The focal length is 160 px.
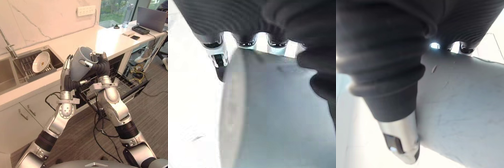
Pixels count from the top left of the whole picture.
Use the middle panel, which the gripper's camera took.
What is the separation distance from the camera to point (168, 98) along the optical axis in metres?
0.723

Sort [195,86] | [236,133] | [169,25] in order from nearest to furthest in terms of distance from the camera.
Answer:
[236,133] → [169,25] → [195,86]

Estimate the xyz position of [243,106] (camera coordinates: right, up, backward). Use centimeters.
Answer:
(-0.4, -1.2, -8.5)

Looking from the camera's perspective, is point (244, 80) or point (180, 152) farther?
point (180, 152)

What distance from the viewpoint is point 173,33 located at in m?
0.672

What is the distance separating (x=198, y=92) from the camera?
30.74 inches

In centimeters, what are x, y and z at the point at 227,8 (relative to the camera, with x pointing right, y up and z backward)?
(-1.0, 3.3, -7.8)

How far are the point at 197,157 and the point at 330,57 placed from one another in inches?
37.91

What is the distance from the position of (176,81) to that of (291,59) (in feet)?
2.292

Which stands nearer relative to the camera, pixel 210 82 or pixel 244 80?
pixel 244 80

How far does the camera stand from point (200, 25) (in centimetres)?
9.3

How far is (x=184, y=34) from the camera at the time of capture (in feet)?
2.258

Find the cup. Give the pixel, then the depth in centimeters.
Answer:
(277,125), 8.2 centimeters

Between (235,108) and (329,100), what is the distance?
0.050 meters

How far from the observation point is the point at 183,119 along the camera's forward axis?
2.554 feet

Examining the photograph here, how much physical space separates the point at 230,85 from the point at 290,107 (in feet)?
0.131

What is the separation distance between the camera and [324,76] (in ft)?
0.192

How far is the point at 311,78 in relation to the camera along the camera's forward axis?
2.65 inches
